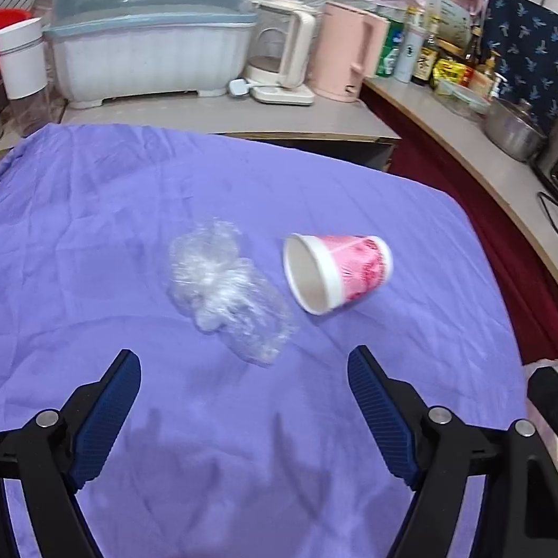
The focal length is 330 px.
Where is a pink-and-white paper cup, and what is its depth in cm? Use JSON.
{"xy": [339, 272], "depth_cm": 25.5}
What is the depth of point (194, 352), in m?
0.243
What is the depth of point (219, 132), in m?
0.516
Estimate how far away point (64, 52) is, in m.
0.409
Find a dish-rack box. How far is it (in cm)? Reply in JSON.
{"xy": [149, 27], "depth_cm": 42.6}
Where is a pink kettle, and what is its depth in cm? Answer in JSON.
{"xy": [350, 51], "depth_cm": 59.9}
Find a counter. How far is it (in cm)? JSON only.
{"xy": [220, 115], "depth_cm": 55.6}
